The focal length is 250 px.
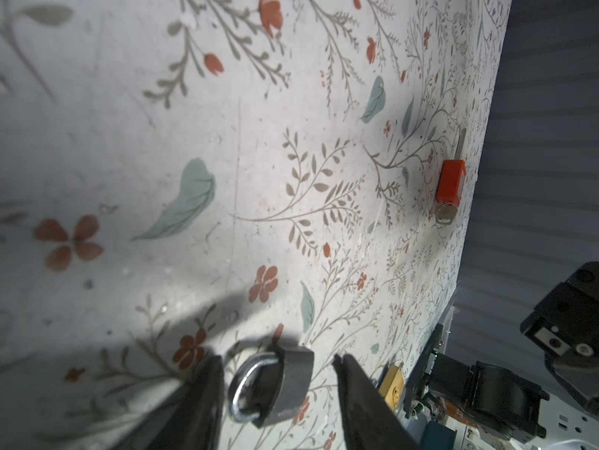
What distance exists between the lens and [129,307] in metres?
0.066

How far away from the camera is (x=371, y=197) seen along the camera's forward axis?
0.588ft

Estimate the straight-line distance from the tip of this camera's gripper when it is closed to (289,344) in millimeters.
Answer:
39

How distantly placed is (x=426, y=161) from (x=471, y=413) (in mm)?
384

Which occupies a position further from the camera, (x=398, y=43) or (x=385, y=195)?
(x=385, y=195)

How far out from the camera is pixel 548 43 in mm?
539

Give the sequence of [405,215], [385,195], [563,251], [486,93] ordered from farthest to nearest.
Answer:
[563,251] → [486,93] → [405,215] → [385,195]

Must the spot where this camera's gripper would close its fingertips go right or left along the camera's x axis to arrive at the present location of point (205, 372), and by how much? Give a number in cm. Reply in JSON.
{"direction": "left", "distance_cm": 2.3}

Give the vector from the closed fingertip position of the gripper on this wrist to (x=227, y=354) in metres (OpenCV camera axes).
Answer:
(-0.021, -0.003, 0.004)

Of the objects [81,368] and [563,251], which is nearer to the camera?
[81,368]

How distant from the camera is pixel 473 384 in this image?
1.422 feet

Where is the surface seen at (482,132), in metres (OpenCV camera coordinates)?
(0.362, -0.173, 0.535)

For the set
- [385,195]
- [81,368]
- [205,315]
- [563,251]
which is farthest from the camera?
[563,251]

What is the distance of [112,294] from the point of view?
0.204ft

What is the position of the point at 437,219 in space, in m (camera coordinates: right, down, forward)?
(0.171, -0.006, 0.331)

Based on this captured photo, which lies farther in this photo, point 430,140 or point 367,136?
point 430,140

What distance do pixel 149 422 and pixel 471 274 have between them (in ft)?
2.604

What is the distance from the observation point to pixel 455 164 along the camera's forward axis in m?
0.318

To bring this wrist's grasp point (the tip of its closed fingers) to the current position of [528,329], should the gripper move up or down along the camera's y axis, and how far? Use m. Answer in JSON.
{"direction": "down", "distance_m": 0.023}

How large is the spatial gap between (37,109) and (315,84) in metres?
0.094

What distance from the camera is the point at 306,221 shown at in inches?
4.88

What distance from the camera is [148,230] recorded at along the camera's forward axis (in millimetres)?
67

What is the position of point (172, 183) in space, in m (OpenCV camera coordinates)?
(-0.037, -0.011, 0.070)

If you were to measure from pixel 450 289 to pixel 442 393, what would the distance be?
0.784 ft

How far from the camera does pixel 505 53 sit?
1.894ft

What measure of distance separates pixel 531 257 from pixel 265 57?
76.1cm
